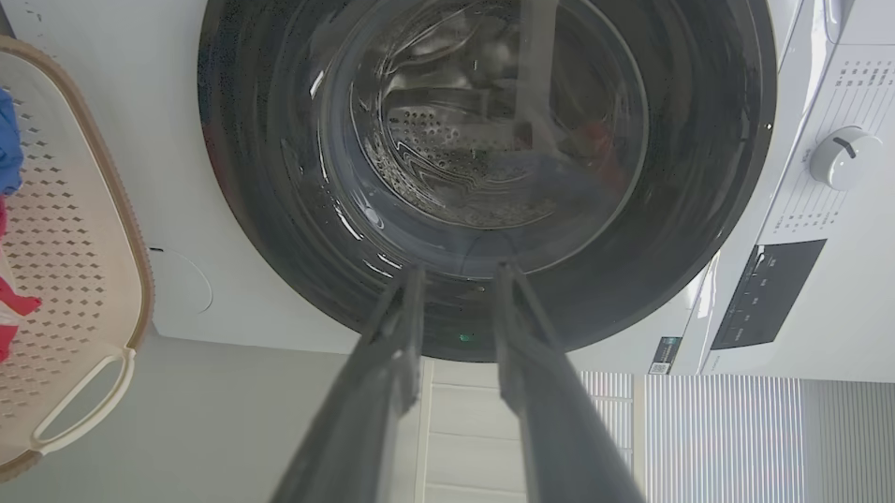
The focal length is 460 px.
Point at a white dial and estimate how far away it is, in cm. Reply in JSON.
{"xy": [846, 152], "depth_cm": 41.1}
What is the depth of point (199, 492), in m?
0.779
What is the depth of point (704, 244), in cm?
42.9
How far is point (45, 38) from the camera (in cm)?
41.6
